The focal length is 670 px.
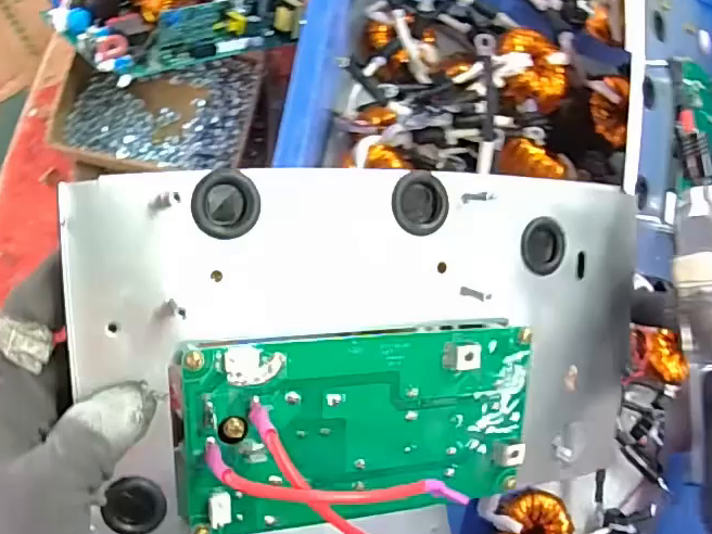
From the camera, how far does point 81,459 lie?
0.663 ft

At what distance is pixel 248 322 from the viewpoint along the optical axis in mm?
249

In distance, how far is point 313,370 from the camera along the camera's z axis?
0.253 m

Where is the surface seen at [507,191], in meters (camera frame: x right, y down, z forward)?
(0.069, -0.036, 0.296)

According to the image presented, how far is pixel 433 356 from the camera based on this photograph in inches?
10.76

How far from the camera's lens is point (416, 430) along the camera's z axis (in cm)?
27.4

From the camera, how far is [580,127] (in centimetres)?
58.3

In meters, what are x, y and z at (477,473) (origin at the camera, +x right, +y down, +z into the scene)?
(0.057, 0.091, 0.289)

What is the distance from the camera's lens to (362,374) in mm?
262

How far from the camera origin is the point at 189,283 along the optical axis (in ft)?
0.788

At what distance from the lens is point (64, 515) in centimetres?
20.0
